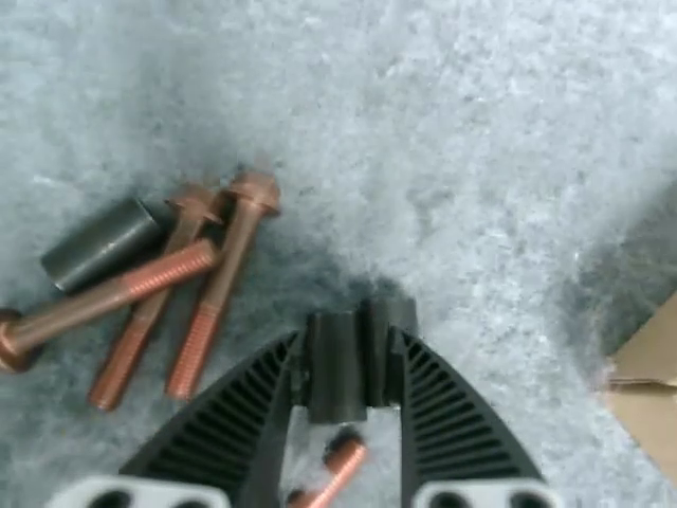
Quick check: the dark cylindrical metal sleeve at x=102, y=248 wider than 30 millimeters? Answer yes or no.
No
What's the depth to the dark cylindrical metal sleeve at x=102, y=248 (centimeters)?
14.0 centimeters
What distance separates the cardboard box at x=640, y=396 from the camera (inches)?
5.4 inches
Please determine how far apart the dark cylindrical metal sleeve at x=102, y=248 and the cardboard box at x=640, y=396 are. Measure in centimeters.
16.1 centimeters
